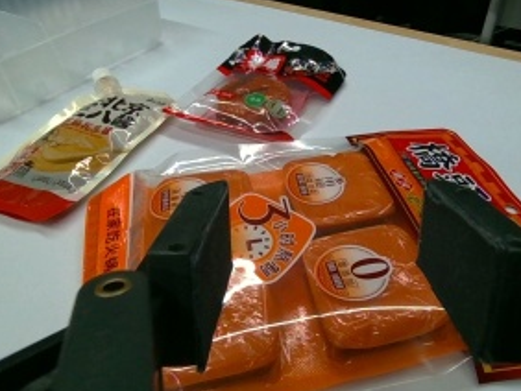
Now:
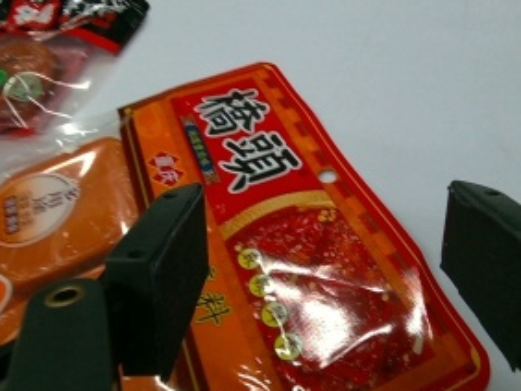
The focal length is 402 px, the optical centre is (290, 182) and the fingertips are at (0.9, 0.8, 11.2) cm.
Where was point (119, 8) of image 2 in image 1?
[331, 70]
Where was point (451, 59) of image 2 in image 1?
out of view
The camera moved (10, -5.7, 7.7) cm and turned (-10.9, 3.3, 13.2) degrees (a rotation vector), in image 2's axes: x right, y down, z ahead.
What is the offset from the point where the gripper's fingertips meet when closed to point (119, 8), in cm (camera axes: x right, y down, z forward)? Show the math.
In image 1: (331, 70)
Lens distortion: small
With the camera's turn undone = (331, 70) rotated by (10.9, -3.3, -13.2) degrees = (272, -21)
Disparity in x = 272 − 119 = 153 px
Pixels from centre = 272 − 290 = -18 px
Depth = (focal length × move right − pixels from centre × move ahead) ÷ disparity = (402 × 10 − (-18) × 7.7) ÷ 153 = (4020 − (-138.6)) ÷ 153 = 4158.6 ÷ 153 = 27.2 cm
Right of the camera ≈ -11.7 cm
Down from the camera ≈ -11.9 cm
Offset = (right, down, depth) − fingertips = (-11.7, -11.9, 27.2) − (0.9, 0.8, 11.2) = (-12.6, -12.7, 16.0) cm
If I closed now, would that point be between the fingertips? no
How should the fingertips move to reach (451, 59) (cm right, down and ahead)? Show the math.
In image 1: out of view, so can't triangulate
Depth by eye ≈ 20.5 cm
Right of the camera = (x − centre x) × depth ÷ focal length = (451 − 290) × 20.5 ÷ 402 = 8.2 cm
Down from the camera = (y − centre y) × depth ÷ focal length = (59 − 182) × 20.5 ÷ 402 = -6.3 cm
Offset = (right, down, depth) − fingertips = (8.2, -6.3, 20.5) − (0.9, 0.8, 11.2) = (7.3, -7.1, 9.3) cm
If I closed now, would that point be between the fingertips? no
